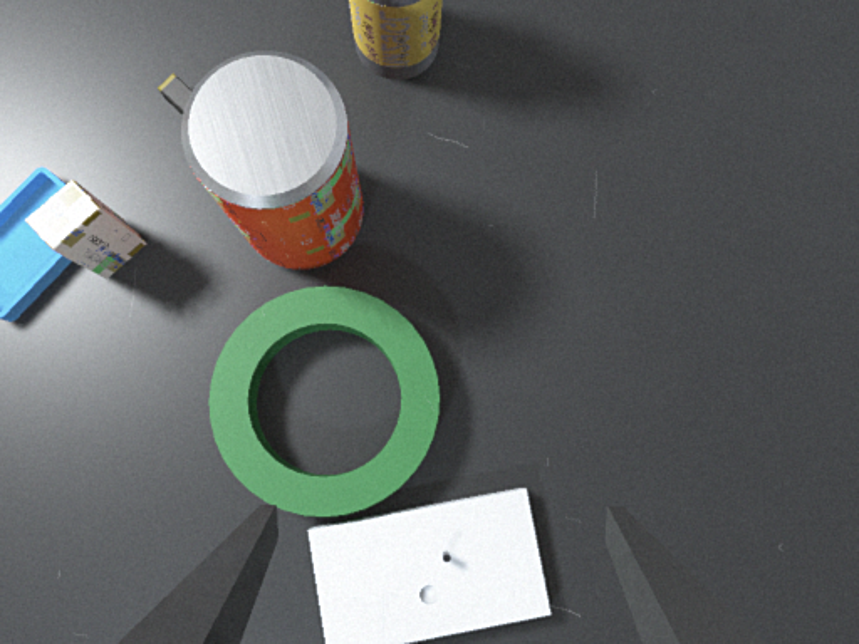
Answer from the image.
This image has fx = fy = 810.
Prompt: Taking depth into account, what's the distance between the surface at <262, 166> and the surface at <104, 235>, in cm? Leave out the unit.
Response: 12.0

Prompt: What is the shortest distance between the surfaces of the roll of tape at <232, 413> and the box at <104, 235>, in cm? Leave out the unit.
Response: 7.3

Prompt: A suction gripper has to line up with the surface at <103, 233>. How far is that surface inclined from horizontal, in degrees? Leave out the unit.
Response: 90

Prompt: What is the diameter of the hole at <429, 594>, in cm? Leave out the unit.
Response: 0.9

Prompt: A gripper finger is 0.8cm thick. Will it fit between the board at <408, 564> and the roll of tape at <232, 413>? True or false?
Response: false

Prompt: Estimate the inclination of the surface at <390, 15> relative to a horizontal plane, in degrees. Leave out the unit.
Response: 90

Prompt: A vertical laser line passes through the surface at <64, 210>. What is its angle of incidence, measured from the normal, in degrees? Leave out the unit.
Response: 0

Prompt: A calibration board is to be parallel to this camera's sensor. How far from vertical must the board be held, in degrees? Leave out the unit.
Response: 81

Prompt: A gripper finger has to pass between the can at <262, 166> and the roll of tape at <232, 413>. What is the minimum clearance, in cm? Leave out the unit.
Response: 1.4

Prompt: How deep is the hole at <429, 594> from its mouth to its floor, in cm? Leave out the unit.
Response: 0.4

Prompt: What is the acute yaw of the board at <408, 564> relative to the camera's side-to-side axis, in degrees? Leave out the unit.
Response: 10

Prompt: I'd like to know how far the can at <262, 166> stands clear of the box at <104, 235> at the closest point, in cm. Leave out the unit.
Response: 5.2

